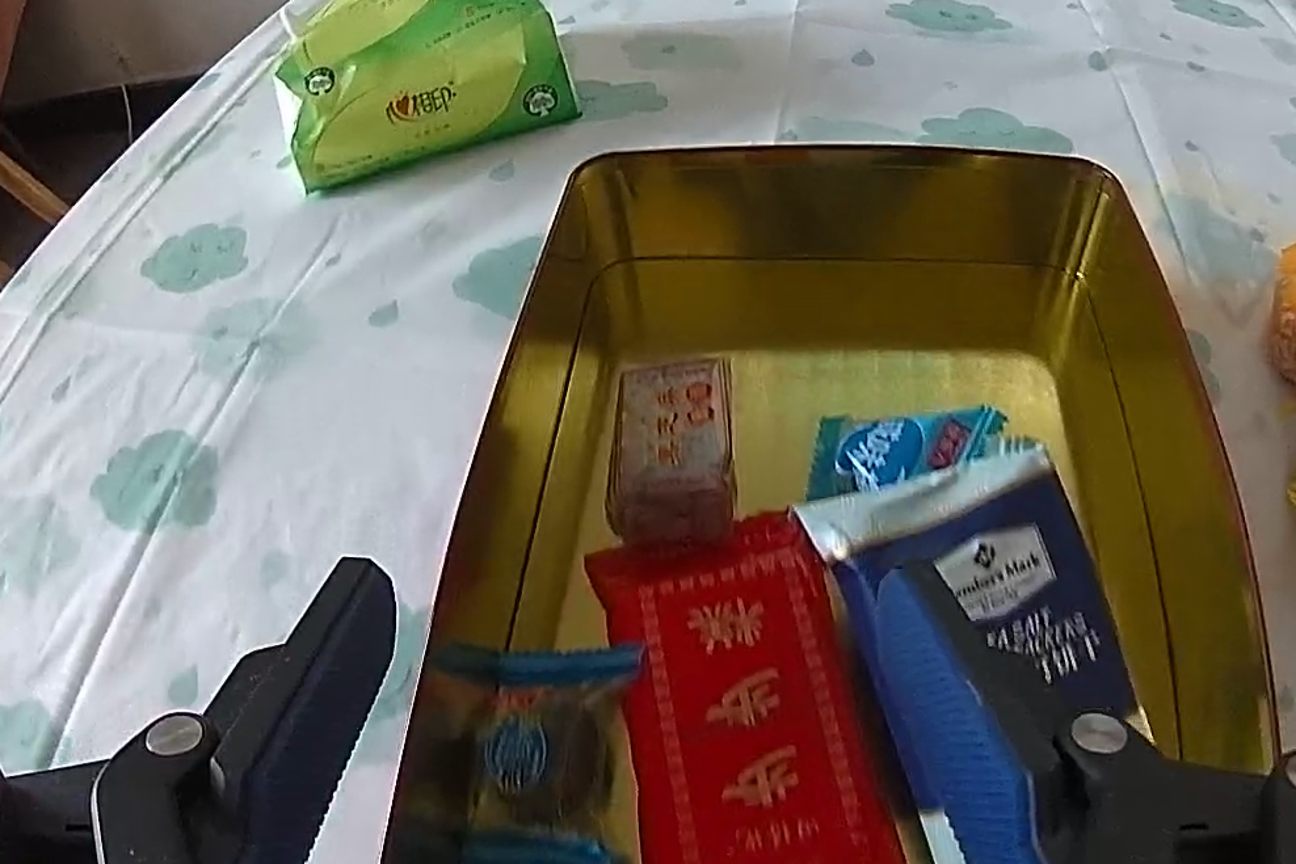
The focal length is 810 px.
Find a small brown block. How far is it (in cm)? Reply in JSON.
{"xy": [674, 454], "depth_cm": 20.0}
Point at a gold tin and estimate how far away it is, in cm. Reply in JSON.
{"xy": [851, 218], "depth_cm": 25.6}
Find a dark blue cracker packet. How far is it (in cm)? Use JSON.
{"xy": [1009, 585], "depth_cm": 15.2}
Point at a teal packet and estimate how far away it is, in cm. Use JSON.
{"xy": [904, 451], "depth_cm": 18.4}
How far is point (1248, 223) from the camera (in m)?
0.261
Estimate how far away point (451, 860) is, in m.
0.154
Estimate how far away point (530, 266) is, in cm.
29.7
